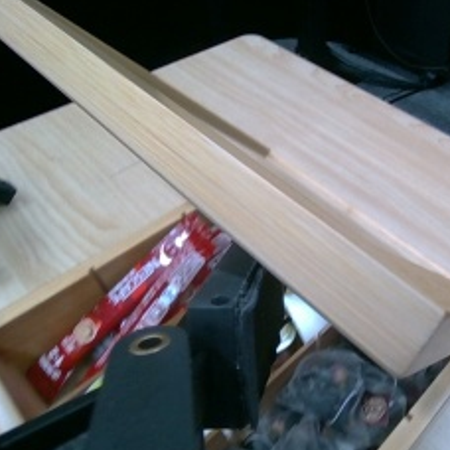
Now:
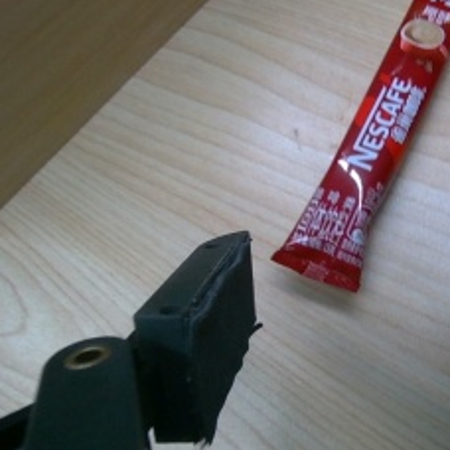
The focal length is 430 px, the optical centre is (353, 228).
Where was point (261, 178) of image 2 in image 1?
out of view
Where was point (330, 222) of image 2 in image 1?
out of view
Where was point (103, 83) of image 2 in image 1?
out of view
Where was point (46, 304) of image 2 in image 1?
out of view
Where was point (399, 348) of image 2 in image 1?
out of view
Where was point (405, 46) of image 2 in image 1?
out of view
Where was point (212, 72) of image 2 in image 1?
out of view
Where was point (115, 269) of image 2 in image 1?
out of view
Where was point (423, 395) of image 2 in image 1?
out of view
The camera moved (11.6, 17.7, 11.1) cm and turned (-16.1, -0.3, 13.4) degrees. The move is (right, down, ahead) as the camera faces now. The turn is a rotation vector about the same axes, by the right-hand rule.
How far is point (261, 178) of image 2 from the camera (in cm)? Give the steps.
Same point in image 1: out of view, so can't triangulate
Estimated depth ≈ 15.1 cm
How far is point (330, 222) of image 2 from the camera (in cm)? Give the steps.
Same point in image 1: out of view, so can't triangulate
Estimated depth ≈ 12.7 cm
